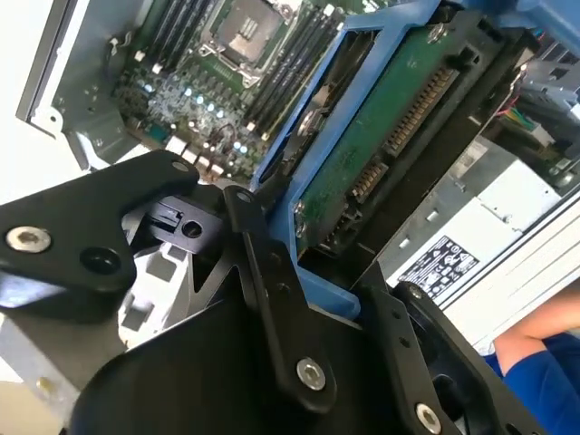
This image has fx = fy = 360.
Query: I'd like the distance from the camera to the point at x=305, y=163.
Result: 13.5 centimetres
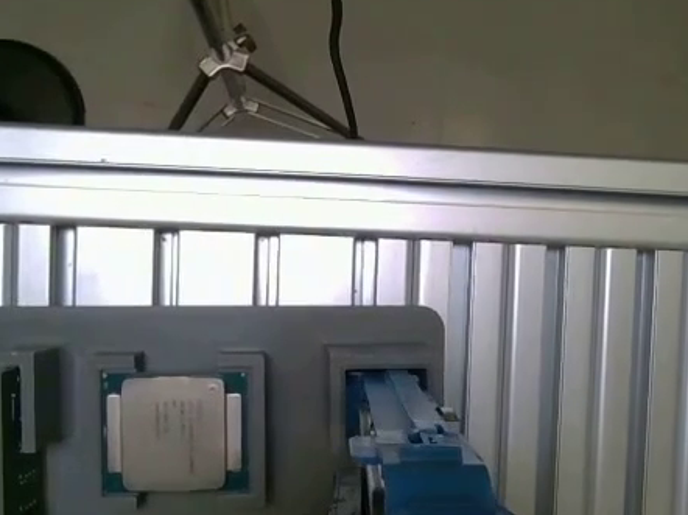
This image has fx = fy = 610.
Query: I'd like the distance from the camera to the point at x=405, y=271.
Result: 24.9 centimetres
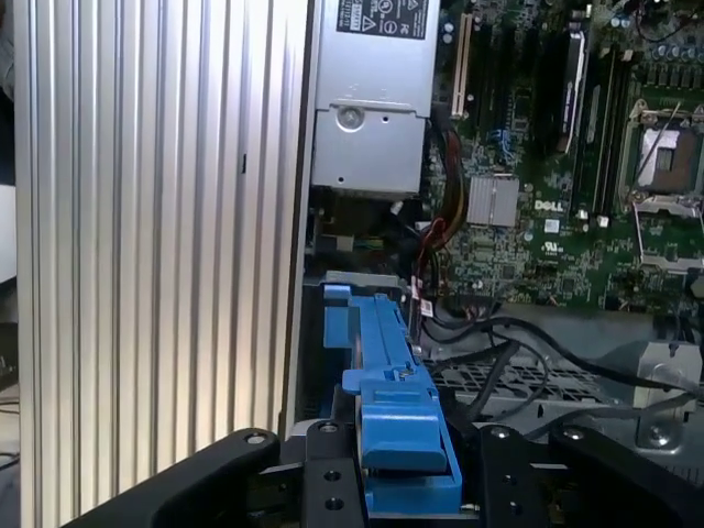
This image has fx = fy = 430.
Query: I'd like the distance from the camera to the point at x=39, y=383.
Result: 44.2 centimetres
